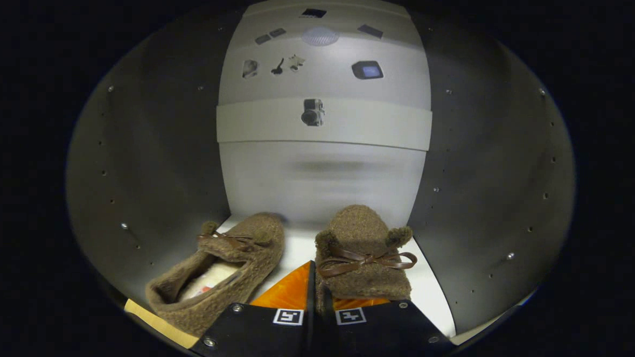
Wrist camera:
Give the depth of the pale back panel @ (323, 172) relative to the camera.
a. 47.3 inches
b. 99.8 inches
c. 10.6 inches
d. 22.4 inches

c.

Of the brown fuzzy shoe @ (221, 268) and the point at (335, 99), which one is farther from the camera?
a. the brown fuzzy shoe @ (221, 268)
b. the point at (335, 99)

b.

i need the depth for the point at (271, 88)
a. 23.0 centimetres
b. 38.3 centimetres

a.

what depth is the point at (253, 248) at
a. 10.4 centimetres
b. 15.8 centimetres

b.

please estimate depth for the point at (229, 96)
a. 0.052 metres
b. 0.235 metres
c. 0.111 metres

b.

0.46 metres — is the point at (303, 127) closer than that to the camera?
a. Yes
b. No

a.

